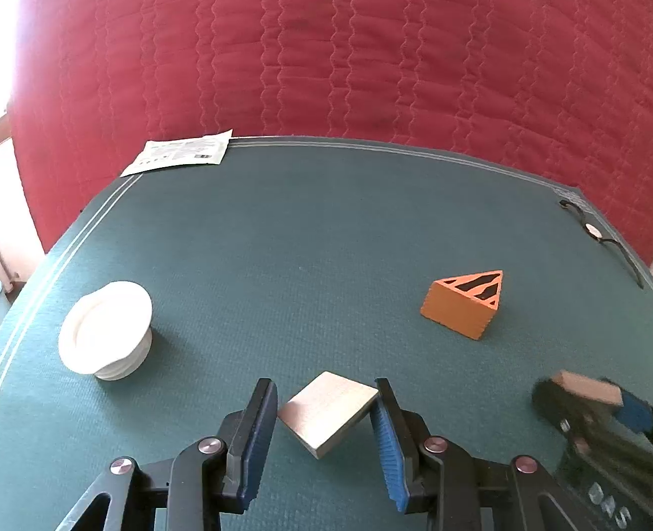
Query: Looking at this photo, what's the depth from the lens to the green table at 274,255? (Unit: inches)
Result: 8.8
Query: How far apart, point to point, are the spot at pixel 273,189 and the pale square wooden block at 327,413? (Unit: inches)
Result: 9.6
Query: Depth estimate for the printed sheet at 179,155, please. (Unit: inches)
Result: 14.3
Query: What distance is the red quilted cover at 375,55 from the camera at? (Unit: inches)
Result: 14.6
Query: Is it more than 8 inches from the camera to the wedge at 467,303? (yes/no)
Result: no
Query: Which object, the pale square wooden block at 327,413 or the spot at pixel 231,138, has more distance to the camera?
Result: spot at pixel 231,138
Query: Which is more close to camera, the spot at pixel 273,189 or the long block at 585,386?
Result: long block at 585,386
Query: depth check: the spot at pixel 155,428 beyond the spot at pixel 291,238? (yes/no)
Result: no
